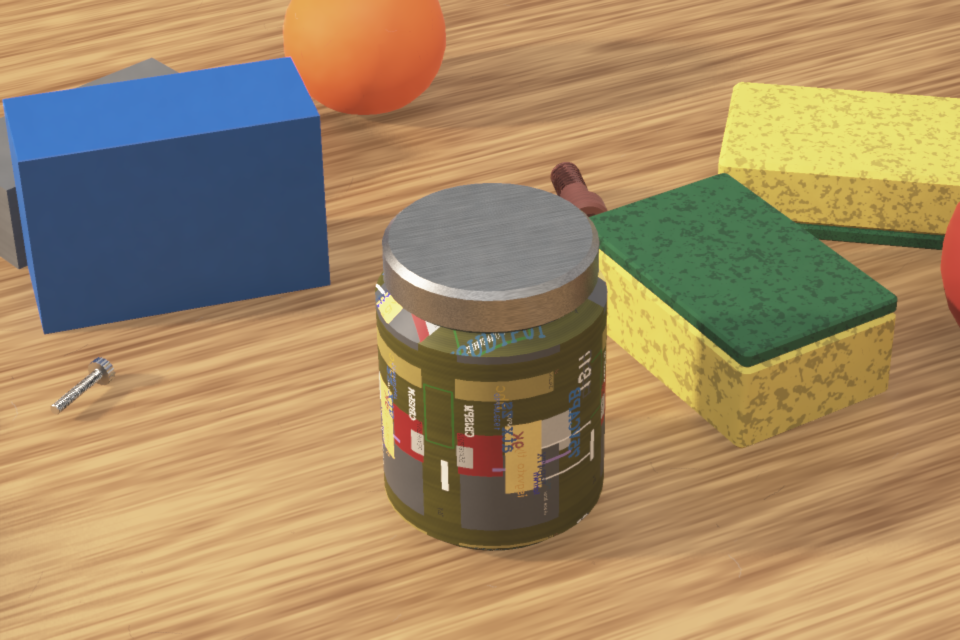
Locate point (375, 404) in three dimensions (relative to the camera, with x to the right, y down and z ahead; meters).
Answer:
(-0.036, 0.029, 0.770)

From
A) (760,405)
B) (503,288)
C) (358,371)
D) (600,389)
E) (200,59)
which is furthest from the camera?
(200,59)

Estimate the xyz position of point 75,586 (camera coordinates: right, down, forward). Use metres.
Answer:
(-0.126, 0.083, 0.693)

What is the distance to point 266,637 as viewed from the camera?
0.67m

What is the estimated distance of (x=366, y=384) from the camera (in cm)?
77.9

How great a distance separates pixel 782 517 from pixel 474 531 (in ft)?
0.33

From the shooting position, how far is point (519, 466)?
679mm

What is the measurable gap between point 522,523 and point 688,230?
146 millimetres

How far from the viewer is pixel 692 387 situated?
757mm

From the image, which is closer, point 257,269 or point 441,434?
point 441,434

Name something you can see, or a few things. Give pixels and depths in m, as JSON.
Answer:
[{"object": "sponge", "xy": [742, 309], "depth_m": 0.743}, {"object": "bolt", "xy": [96, 375], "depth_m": 0.776}]

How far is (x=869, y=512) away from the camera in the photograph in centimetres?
71.7

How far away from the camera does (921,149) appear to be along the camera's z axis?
0.85 meters

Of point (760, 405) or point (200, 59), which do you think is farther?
point (200, 59)

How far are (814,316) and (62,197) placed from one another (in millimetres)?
264

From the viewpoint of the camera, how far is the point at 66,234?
0.79 metres

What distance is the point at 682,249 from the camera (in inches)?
30.50

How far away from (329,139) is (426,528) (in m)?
0.27
